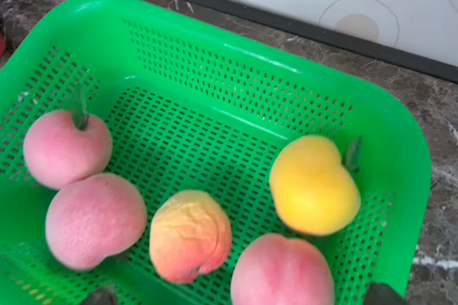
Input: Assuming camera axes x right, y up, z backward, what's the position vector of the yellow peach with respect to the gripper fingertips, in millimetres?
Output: (58, 15, -134)
